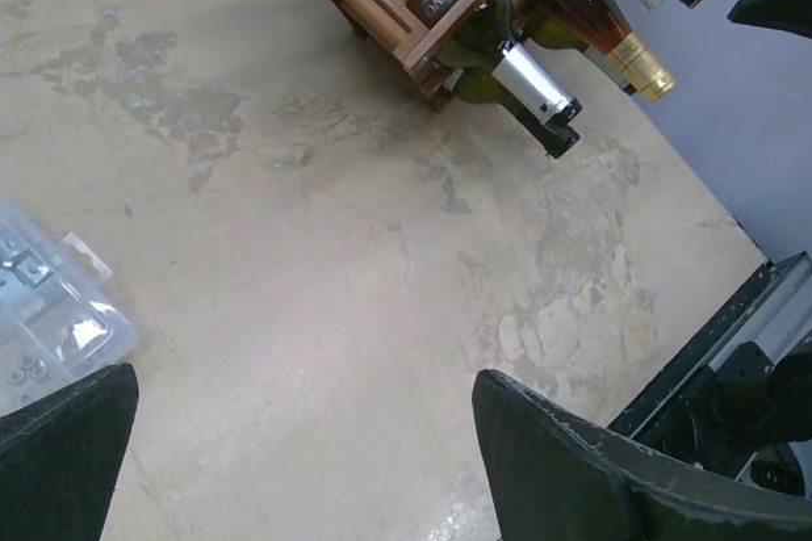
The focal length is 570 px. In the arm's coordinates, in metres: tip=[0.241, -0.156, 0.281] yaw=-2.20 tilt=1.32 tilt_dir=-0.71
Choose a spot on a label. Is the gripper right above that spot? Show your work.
Label: pixel (438, 0)
Spot straight below the gripper: (200, 495)
Offset right in the picture ≈ 0.111 m
Offset up in the picture ≈ 0.307 m
Picture right, in the arm's axes = (cos(yaw), sin(yaw)) = (cos(-2.20), sin(-2.20)) = (-0.589, -0.808)
Picture up, in the arm's axes = (-sin(yaw), cos(yaw)) = (0.808, -0.589)
Move = offset right × picture right + offset up × picture up = 0.111 × (-0.589, -0.808) + 0.307 × (0.808, -0.589) = (0.183, -0.271) m
New position = tip + move = (0.241, -0.156) + (0.183, -0.271) = (0.424, -0.427) m
Length of the move = √(0.183² + (-0.271)²) = 0.327 m
Lined up (within 0.02 m)? 0.327 ≥ 0.02, so no
